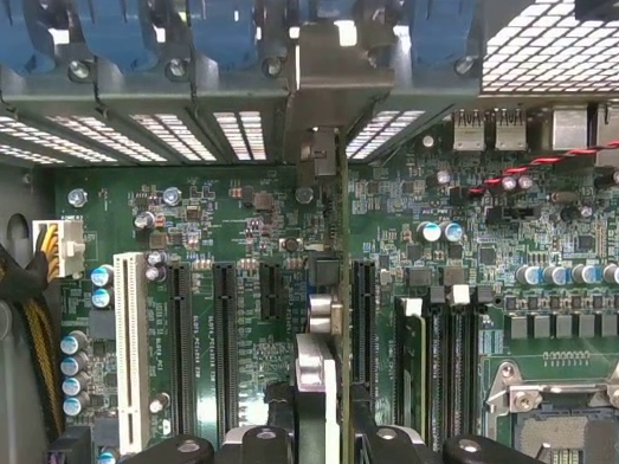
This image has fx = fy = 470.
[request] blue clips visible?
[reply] yes
